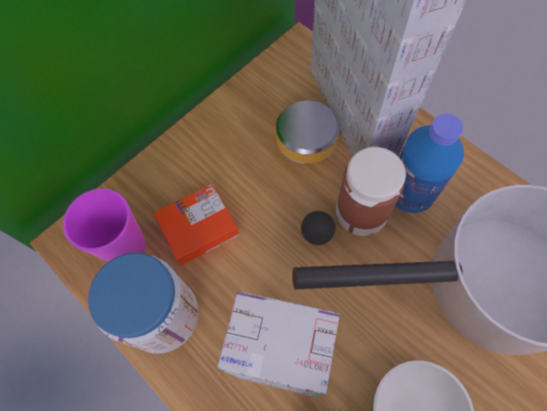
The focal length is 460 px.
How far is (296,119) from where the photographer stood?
61.1 centimetres

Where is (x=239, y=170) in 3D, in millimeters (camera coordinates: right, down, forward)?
(-46, -47, 623)

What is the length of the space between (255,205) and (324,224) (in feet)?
0.347

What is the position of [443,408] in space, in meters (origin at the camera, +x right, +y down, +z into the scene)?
(0.183, 0.219, 0.494)

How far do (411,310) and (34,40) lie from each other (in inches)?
19.39

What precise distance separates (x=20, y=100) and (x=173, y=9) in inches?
7.94

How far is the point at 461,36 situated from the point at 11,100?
1.649 m

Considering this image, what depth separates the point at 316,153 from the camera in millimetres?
595

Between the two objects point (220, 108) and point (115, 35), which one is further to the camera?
point (220, 108)

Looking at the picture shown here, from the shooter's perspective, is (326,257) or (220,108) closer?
(326,257)

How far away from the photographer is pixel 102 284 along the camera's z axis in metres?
0.440

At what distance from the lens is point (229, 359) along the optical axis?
14.86 inches

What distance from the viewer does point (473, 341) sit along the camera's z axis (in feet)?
1.693

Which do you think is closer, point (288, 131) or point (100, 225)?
point (100, 225)

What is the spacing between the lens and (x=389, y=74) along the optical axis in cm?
43.3

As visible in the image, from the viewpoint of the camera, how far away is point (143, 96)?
598 mm

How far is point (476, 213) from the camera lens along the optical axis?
54.3 cm
